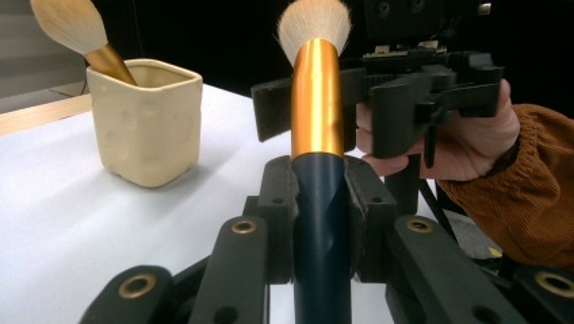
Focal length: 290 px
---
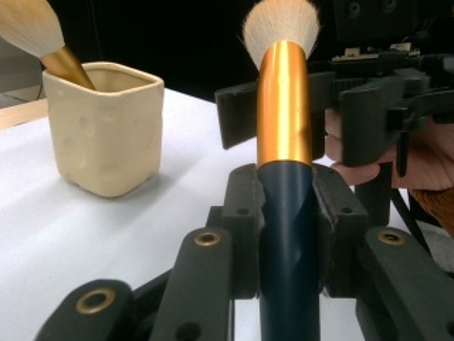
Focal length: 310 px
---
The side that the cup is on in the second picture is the left.
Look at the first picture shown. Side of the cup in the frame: left.
